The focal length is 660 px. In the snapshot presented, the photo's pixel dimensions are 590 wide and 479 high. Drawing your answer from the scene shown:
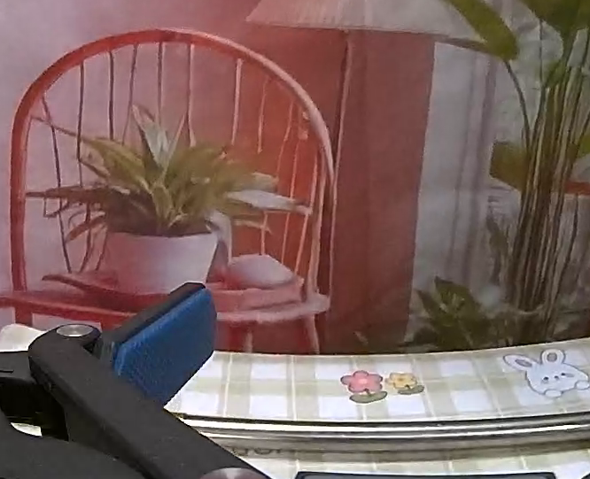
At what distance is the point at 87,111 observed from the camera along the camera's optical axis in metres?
0.751

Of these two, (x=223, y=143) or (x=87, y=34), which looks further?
(x=223, y=143)

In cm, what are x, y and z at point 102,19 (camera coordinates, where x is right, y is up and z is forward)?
(-22.8, 24.0, 70.9)

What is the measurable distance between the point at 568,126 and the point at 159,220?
545 mm

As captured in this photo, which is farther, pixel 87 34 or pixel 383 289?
pixel 383 289

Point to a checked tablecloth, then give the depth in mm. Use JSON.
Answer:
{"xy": [467, 376], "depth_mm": 675}

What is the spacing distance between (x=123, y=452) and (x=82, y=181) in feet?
2.480

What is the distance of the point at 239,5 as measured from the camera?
2.353ft

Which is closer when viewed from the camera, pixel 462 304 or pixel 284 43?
pixel 284 43

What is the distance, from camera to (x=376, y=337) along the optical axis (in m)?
0.928

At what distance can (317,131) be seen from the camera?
79.2 centimetres

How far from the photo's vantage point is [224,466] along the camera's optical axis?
7.1cm

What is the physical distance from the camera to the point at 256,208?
0.828 m

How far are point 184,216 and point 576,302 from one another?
0.574m

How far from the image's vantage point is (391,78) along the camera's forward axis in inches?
30.36

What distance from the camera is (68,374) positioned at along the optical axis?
91 millimetres

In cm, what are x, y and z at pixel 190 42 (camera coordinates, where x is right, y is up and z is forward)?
(-12.5, 21.9, 73.0)

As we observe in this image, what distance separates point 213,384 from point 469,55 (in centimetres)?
48.7
